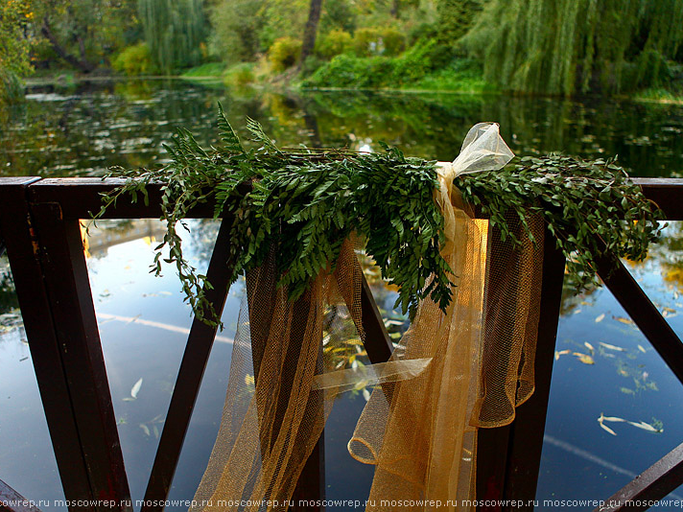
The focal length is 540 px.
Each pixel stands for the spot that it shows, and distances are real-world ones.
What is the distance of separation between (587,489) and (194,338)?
62.2 inches

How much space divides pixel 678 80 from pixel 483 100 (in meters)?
4.02

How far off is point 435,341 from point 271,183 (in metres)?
0.42

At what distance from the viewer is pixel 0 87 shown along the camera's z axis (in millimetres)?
6173

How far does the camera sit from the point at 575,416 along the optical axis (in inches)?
92.2

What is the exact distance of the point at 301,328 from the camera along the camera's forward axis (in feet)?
3.43

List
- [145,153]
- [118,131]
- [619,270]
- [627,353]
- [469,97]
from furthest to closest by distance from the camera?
[469,97], [118,131], [145,153], [627,353], [619,270]

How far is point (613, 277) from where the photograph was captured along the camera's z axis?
40.2 inches

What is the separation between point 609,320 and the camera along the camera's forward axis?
3105 millimetres

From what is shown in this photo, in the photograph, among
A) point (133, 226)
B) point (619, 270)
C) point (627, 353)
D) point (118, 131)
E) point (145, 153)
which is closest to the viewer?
point (619, 270)

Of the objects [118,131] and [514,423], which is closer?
[514,423]

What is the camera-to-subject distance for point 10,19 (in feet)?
19.7

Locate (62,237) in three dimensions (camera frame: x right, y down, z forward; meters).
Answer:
(-0.53, -0.04, 1.04)

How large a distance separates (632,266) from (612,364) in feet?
4.59

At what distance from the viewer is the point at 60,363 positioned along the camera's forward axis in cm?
113

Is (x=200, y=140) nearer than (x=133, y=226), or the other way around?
(x=133, y=226)

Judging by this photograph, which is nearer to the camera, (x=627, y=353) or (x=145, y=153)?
(x=627, y=353)

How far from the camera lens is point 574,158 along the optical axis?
986 millimetres

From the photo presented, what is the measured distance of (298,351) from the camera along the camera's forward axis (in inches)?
42.0

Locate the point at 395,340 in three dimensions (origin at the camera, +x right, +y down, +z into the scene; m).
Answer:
(0.29, 0.45, 2.83)

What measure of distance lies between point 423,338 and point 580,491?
133cm

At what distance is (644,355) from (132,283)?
10.7ft

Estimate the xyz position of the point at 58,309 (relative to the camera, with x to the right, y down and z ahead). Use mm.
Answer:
(-567, 107, 1098)
